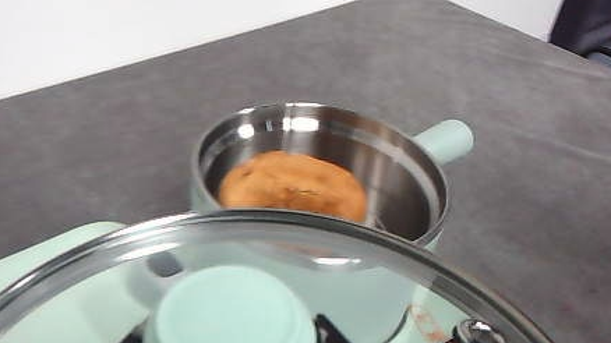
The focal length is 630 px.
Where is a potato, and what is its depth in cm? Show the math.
Position in the image: (290, 187)
Edges: (225, 175), (365, 191)
Size in the image = sqrt((365 - 225)^2 + (191 - 175)^2) = 141 px
Actual size: about 9.0 cm
Depth = focal length * actual size / size in the image = 630 * 9.0 / 141 = 40.2 cm
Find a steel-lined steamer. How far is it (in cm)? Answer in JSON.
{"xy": [430, 204], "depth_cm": 40.3}
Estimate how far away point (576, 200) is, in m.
0.63
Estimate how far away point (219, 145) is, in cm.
43.0
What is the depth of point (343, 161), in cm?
45.8
